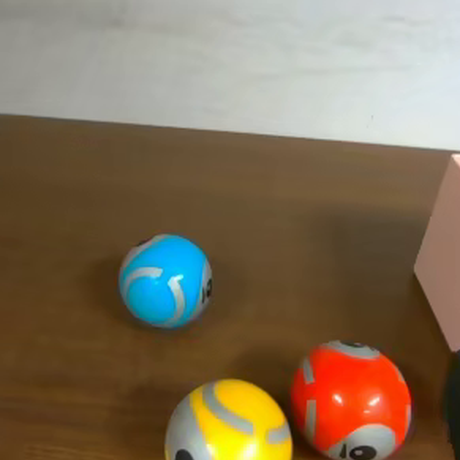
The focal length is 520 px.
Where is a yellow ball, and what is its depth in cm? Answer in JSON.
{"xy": [228, 444], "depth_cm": 21.8}
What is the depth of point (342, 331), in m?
0.349
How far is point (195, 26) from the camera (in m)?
0.584
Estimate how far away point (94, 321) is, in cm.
34.8
